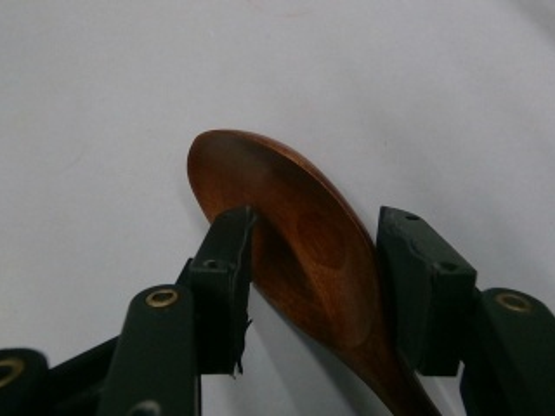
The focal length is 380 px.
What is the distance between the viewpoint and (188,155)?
4.61 inches

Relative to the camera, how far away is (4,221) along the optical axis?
4.92 inches

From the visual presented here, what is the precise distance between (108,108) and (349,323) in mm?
113

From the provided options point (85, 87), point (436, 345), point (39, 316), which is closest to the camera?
point (436, 345)

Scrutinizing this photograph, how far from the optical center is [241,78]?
136mm

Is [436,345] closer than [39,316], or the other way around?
[436,345]

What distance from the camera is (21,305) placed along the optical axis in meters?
0.114

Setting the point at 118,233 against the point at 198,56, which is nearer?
the point at 118,233

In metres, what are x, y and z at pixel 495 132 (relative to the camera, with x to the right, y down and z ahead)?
(0.069, -0.024, 0.119)

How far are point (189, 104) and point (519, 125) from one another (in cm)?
11.0

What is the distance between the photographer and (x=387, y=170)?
118mm

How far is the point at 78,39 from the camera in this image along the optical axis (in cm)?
15.1

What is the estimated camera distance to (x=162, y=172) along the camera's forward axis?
0.412 feet

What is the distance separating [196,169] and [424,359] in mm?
73

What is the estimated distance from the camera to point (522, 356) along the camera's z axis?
0.054 m

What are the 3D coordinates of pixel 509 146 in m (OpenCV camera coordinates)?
(0.072, -0.019, 0.117)
